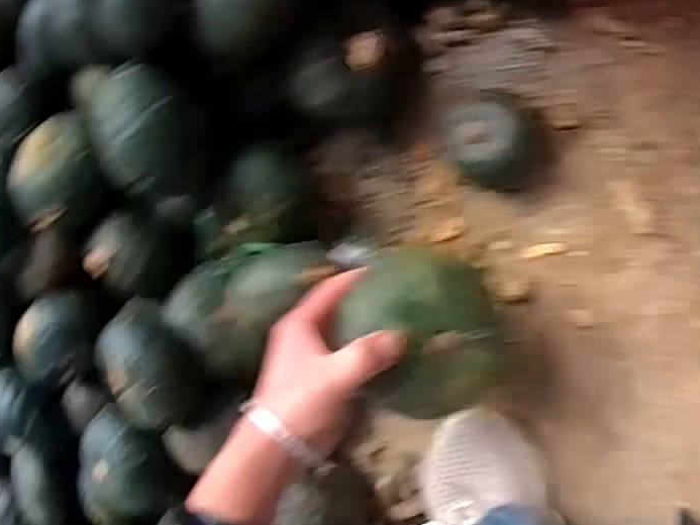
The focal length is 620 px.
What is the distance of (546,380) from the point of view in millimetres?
485

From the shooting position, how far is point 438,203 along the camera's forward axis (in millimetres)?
504

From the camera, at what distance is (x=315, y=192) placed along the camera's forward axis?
0.526 metres

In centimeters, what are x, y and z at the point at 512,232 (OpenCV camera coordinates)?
(12.9, -2.4, 48.2)

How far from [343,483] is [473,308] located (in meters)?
0.260

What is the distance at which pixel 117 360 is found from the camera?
48.8cm

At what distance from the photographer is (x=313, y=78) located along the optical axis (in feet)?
1.467

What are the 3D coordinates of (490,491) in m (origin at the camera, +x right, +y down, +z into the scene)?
(0.104, 0.188, 0.479)

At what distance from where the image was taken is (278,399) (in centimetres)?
37.3

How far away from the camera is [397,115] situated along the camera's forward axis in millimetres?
512

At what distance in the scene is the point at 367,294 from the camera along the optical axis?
377 millimetres

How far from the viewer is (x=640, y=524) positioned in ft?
1.540

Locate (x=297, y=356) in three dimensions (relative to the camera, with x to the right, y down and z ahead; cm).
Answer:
(-3.4, 5.6, 38.1)
